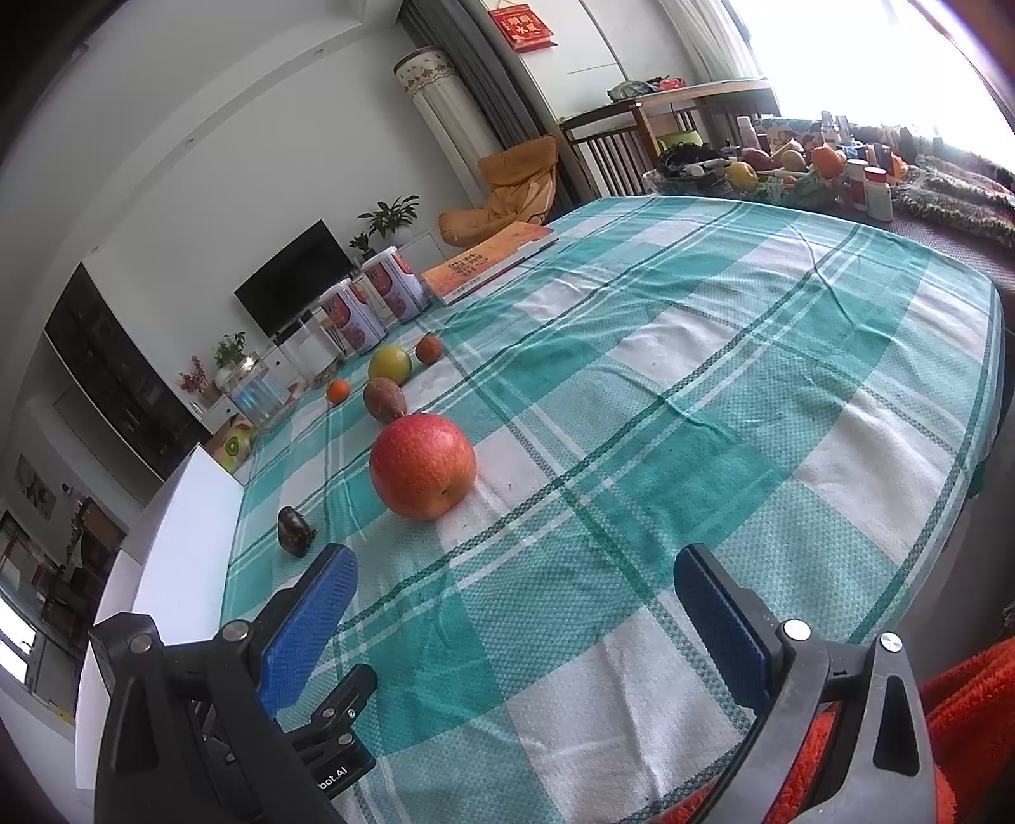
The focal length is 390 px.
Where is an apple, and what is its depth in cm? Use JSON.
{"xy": [420, 459], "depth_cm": 21.8}
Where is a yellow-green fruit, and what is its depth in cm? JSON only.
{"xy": [392, 364], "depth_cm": 41.2}
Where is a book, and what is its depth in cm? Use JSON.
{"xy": [460, 276], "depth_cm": 56.6}
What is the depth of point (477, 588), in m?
0.20
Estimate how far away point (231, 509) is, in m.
0.42
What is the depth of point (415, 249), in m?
2.56
